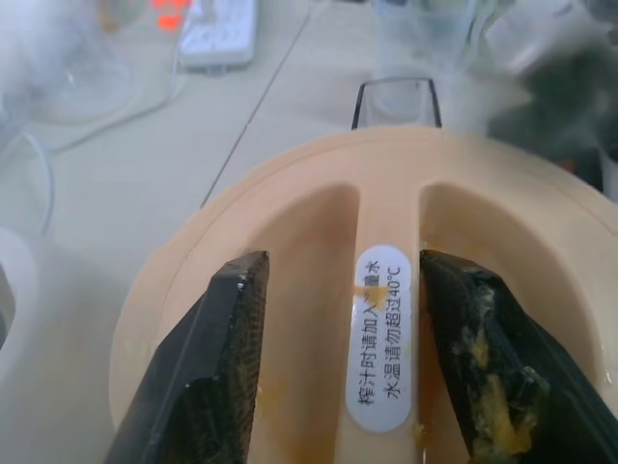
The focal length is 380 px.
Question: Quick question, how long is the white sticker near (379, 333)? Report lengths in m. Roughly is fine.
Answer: I make the white sticker near (379, 333) about 0.04 meters.

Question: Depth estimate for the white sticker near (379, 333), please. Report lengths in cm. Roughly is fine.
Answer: Around 8 centimeters.

